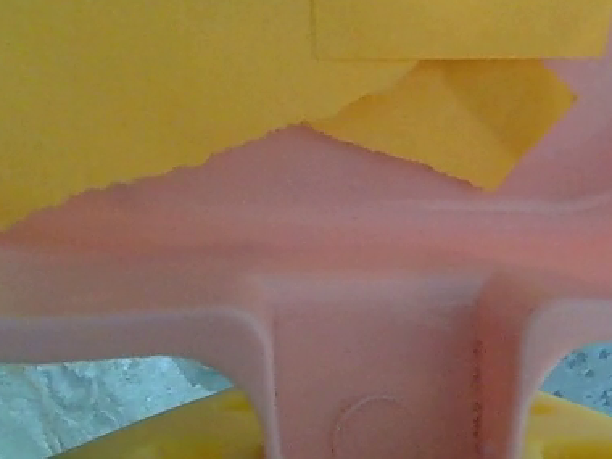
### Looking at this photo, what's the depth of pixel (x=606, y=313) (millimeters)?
62 mm.

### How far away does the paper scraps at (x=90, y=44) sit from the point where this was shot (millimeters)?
78 mm.

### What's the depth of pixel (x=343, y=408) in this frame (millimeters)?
Around 67 mm.

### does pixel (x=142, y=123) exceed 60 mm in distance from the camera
yes

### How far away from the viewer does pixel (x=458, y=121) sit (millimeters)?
It's roughly 88 mm from the lens.

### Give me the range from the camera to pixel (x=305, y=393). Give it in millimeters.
It's 67 mm away.

